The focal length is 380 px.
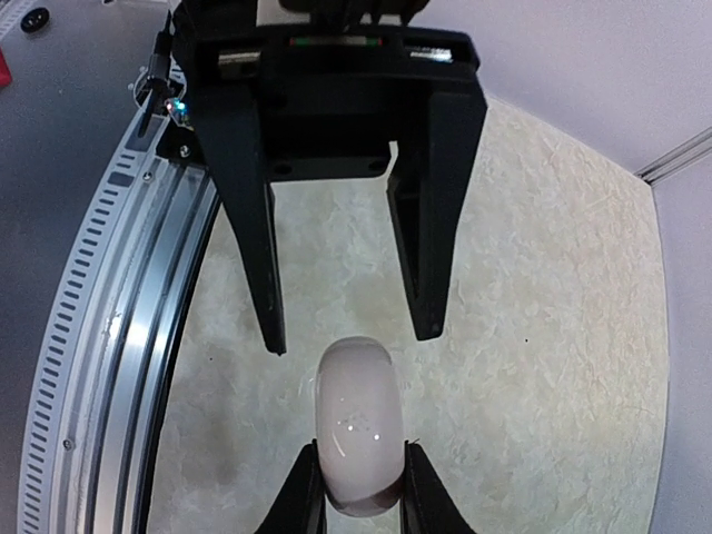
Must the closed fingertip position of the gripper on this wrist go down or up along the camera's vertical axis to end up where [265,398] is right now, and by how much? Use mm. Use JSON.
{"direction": "down", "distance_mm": 66}

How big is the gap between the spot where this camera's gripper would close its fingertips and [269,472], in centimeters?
25.7

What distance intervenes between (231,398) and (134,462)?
0.114 metres

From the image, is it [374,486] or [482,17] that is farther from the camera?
[482,17]

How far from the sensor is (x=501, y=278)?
16.49 inches

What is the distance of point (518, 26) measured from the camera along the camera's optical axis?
0.427 meters

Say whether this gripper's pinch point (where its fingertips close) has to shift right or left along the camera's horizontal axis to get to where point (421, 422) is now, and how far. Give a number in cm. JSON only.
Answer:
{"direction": "right", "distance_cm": 6.1}

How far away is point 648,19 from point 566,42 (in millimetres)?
133

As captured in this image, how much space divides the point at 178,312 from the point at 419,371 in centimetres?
23.7

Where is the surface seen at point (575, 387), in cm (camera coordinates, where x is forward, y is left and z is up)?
(40.8, -27.4, -15.4)

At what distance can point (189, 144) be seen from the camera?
0.357 m

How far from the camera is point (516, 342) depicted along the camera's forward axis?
40.1 cm

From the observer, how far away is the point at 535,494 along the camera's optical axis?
1.164 feet

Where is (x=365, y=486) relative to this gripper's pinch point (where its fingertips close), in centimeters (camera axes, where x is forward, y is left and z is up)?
(-2.0, 0.0, 0.5)

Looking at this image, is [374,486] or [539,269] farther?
[539,269]

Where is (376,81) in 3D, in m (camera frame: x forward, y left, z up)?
(0.105, -0.006, 0.055)

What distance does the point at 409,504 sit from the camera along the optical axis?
73mm

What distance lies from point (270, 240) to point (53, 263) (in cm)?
33.2

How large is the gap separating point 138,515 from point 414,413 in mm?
285

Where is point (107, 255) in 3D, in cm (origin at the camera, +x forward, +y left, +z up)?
(31.1, 24.1, 1.0)

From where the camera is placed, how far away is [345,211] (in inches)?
15.35

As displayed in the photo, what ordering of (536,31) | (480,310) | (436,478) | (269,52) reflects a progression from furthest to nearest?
(536,31), (480,310), (269,52), (436,478)

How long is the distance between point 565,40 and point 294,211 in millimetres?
455

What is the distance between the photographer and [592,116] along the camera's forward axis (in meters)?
0.542

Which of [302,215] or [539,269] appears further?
[539,269]

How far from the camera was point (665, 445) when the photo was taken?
1.417ft

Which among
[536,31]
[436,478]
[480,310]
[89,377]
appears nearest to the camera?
[436,478]
